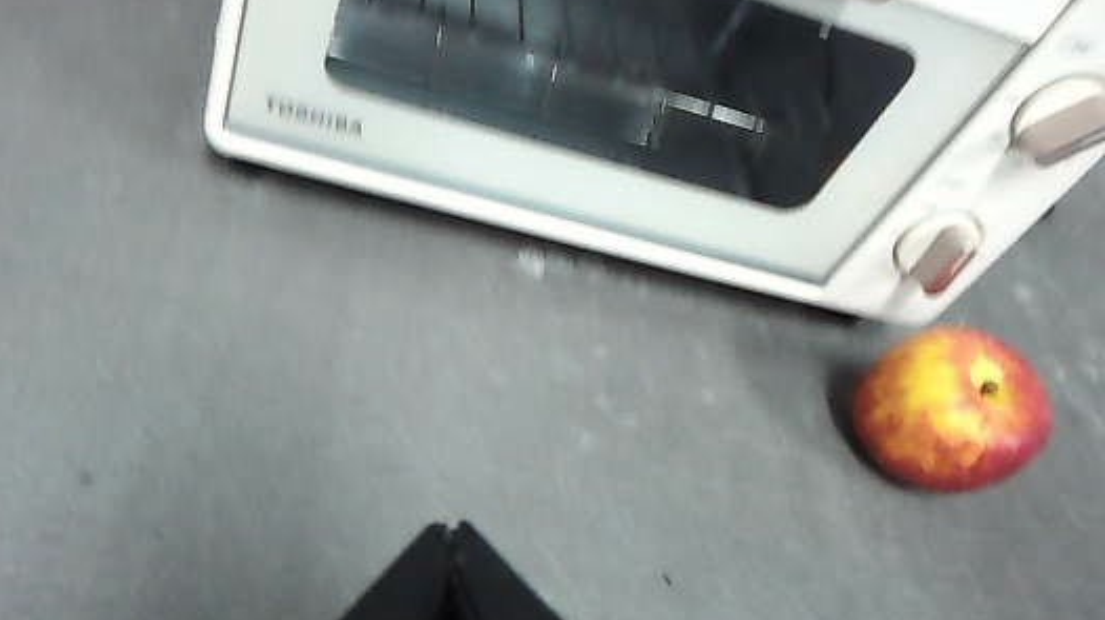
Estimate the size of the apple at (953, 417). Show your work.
Actual span ≈ 7.1 cm
Endpoints: (902, 341), (995, 481)
Span in the image = √((995 - 902)² + (481 - 341)²) = 168 px
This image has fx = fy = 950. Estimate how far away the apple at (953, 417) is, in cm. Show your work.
Depth = focal length · actual span / span in the image = 950 · 7.1 / 168 = 40.1 cm
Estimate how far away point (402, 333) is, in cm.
41.0
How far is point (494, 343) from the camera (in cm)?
42.5
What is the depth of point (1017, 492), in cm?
47.5
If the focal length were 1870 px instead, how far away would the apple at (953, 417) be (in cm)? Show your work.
Depth = focal length · actual span / span in the image = 1870 · 7.1 / 168 = 79.0 cm
